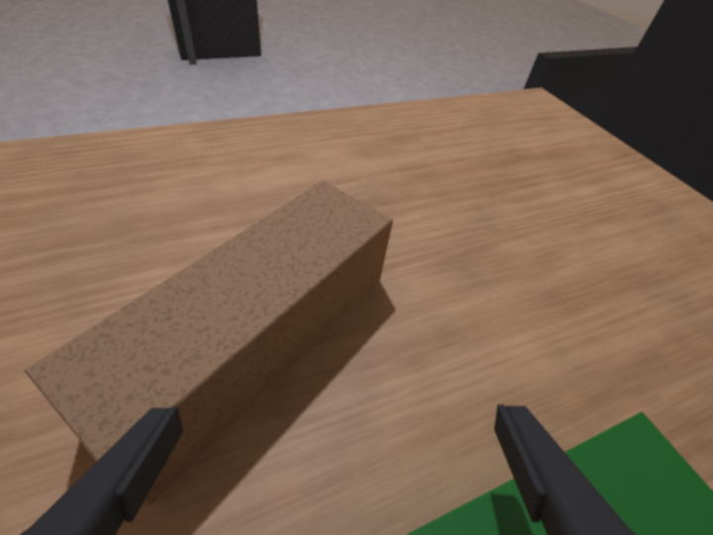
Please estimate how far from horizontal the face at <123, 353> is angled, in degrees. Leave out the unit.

0

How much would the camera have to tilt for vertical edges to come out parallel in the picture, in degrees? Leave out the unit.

48

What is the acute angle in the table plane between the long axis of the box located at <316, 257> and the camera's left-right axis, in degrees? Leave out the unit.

52

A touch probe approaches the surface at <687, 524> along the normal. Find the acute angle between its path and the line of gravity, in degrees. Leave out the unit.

0

